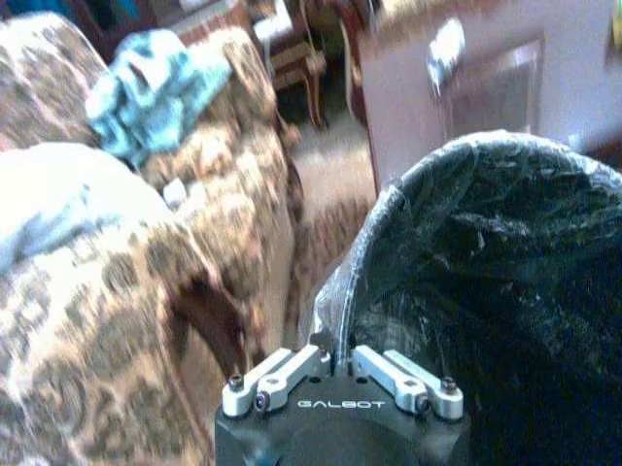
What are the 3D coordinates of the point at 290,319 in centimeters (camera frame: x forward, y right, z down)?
(118.1, -9.2, 23.4)

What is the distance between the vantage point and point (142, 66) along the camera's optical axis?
1.026 meters

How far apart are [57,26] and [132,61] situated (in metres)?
0.419

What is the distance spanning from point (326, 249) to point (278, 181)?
0.393m

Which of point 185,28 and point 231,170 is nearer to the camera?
point 231,170

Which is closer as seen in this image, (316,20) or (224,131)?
(224,131)

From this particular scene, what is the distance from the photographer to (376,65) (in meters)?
0.912

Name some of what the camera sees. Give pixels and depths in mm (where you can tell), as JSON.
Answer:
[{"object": "bin", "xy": [485, 282]}, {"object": "blue cloth", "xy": [146, 87], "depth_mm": 1041}, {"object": "crinkly clear liner", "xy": [362, 254]}, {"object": "armchair", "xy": [117, 292]}]

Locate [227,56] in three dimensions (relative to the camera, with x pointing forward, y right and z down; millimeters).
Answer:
(1154, -318, -494)

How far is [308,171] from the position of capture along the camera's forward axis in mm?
1769

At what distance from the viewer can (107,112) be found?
3.526 ft

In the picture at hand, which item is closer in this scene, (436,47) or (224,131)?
(436,47)

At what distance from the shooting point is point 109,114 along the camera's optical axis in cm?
107.6

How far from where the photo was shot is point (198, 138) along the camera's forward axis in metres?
1.056

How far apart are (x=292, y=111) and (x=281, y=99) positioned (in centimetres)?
9.7

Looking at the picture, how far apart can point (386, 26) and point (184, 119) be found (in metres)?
0.715

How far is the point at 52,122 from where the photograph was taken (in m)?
1.063

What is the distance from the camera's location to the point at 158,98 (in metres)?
1.056
